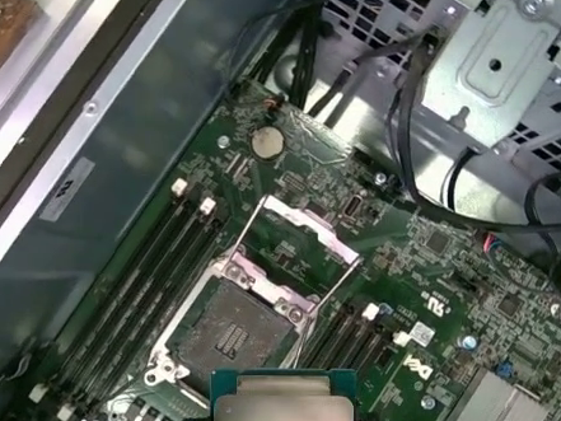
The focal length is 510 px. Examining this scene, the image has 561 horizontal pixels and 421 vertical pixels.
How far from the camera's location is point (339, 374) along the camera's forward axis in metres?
0.161

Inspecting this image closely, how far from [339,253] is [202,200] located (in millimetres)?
90

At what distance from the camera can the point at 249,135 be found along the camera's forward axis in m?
0.317

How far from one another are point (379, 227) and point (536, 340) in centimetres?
11.9

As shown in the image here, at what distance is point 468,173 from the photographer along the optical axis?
1.114 ft

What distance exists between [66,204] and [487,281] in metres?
0.249

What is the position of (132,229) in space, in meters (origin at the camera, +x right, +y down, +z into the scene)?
(-0.092, 0.012, 0.311)

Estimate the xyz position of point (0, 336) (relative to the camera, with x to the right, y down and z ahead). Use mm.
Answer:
(-134, 60, 230)

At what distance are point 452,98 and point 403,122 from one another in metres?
0.027

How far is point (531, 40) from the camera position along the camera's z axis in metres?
0.250

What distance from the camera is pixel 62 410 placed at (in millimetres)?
277

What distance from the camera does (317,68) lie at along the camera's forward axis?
13.74 inches

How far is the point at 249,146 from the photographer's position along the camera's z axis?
0.320m

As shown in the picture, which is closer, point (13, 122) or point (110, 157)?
point (110, 157)

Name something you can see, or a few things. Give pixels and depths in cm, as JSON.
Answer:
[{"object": "cpu cover", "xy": [326, 237], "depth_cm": 31.6}, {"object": "green board", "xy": [448, 308], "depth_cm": 31.4}]

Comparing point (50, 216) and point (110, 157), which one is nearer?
point (50, 216)

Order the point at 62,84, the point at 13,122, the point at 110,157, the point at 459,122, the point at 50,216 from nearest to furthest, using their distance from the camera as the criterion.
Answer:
the point at 62,84
the point at 50,216
the point at 110,157
the point at 459,122
the point at 13,122

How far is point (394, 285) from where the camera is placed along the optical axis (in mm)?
315
